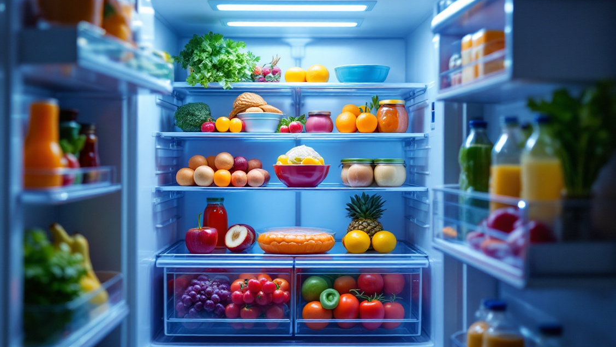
Taking depth into account, what's the distance between the plastic container at pixel <295, 240> and the blue ceramic bowl at pixel <362, 73>? [meters]
Roughly 0.52 m in a straight line.
the plastic container at pixel <295, 240>, width
[meters]
Somewhere near 0.22 m.
What's the z-distance of the fresh herbs at pixel <587, 130> from the camera? [meters]
Maybe 0.98 m.
How long is the leafy greens at pixel <216, 60> in reality? [meters]
About 0.23 m.
